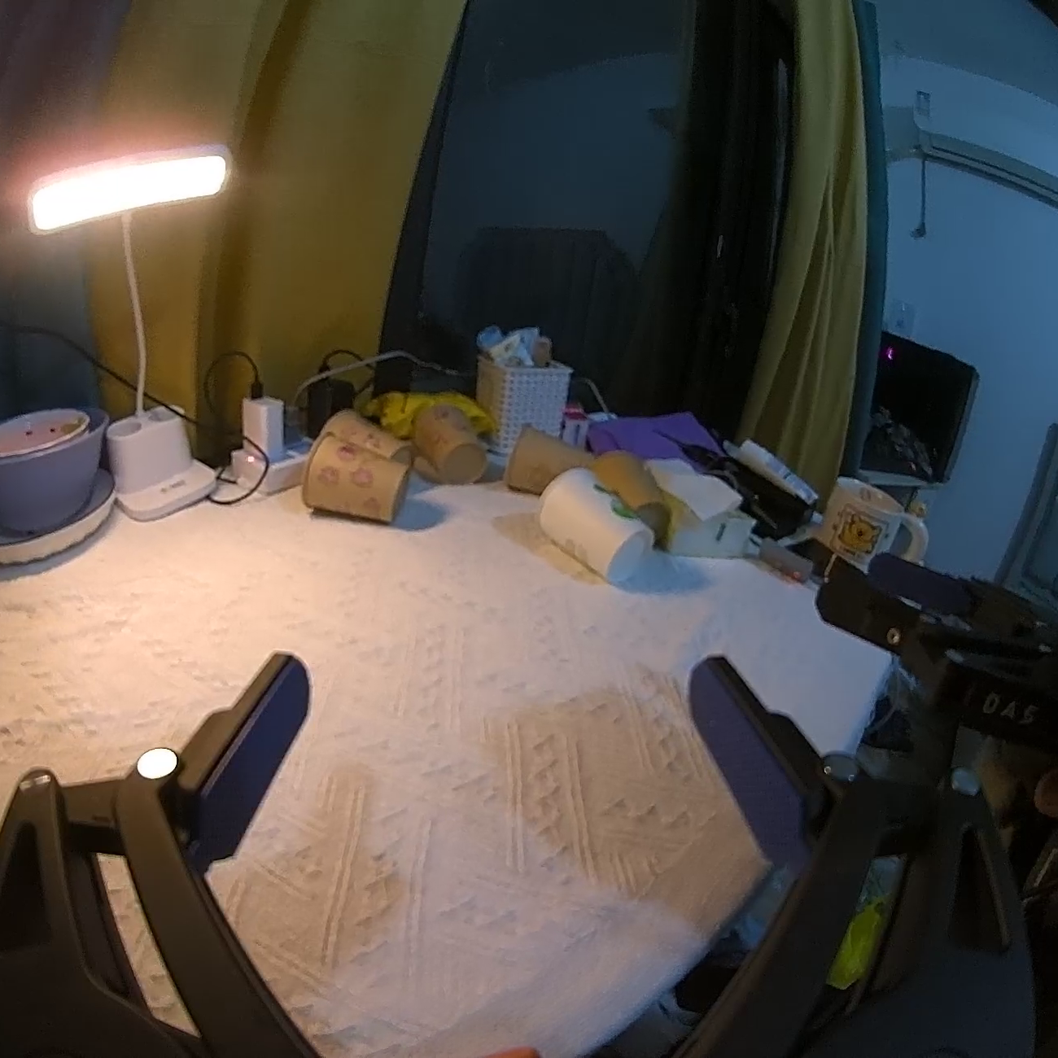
From end to end, how long is the white paper cup near column 582, row 516?
=> 10.1 cm
Estimate the distance from the camera to the white paper cup near column 582, row 516.
=> 39.7 cm
Jaw opening for the white paper cup near column 582, row 516?
=> 6.1 cm
Say how far the desk lamp near column 157, row 475 is from the mug near column 863, row 519.
=> 74.3 cm
In terms of depth, which comes first from the camera: the mug near column 863, row 519 or the white basket near column 519, row 398?
=> the mug
